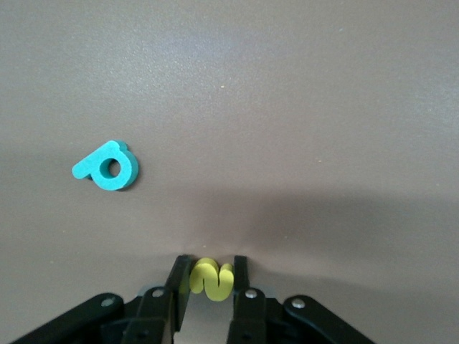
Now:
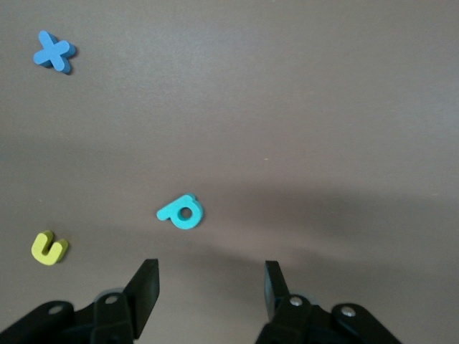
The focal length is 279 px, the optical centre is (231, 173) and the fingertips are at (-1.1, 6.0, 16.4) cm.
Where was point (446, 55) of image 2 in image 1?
out of view
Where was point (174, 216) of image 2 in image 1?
[95, 172]
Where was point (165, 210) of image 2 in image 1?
[83, 164]
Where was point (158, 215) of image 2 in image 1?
[73, 171]
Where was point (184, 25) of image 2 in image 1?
out of view
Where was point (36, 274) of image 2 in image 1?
out of view
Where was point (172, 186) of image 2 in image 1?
[95, 130]
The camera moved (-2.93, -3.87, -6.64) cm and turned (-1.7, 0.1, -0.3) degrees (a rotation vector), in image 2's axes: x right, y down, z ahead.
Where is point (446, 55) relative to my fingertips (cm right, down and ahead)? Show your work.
Same point in image 1: out of view, so can't triangulate
Depth ≈ 19.1 cm
Right of the camera ≈ 14.9 cm
Down from the camera ≈ -8.2 cm
From the fingertips = (right, down, depth) - fingertips = (14.9, -8.2, 19.1) - (-1.1, 6.0, 16.4) = (16.0, -14.2, 2.7) cm
Between the fingers? no
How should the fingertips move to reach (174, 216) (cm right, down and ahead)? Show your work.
Same point in image 1: (95, 172)
Lens distortion: small
Without the rotation = (95, 172) rotated by (1.7, -0.1, 0.3) degrees = (94, 163)
Disparity in x = 94 - 174 = -80 px
Pixels from centre = 94 - 231 = -137 px
Depth = (focal length * move right - pixels from centre * move ahead) / disparity = (279 * (-2.93) - (-137) * (-6.64)) / (-80) = (-817.47 - 909.68) / (-80) = -1727.15 / (-80) = 21.6 cm
Right of the camera = (x - centre x) * depth / focal length = (174 - 231) * 21.6 / 279 = -4.4 cm
Down from the camera = (y - centre y) * depth / focal length = (216 - 173) * 21.6 / 279 = 3.3 cm
From the fingertips = (right, down, depth) - fingertips = (-4.4, 3.3, 21.6) - (-1.1, 6.0, 16.4) = (-3.3, -2.7, 5.2) cm
Between the fingers? no
